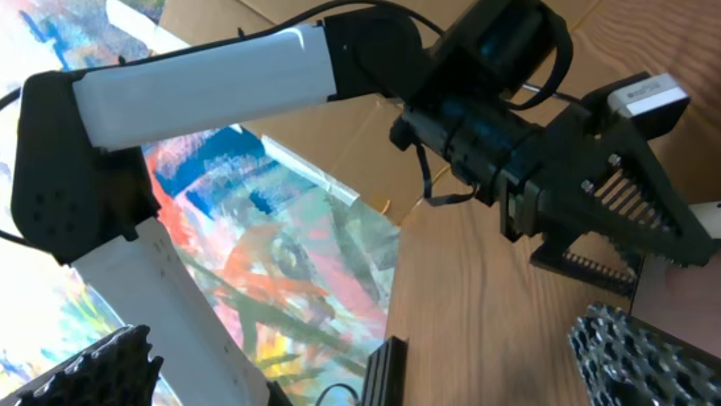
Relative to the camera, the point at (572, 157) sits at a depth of 0.240 m.
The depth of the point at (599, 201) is 0.232 m.
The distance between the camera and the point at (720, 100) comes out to 0.327 m.
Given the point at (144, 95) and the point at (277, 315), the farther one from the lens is the point at (277, 315).
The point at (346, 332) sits 1.157 m from the camera.
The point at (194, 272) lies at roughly 1.135 m from the camera.
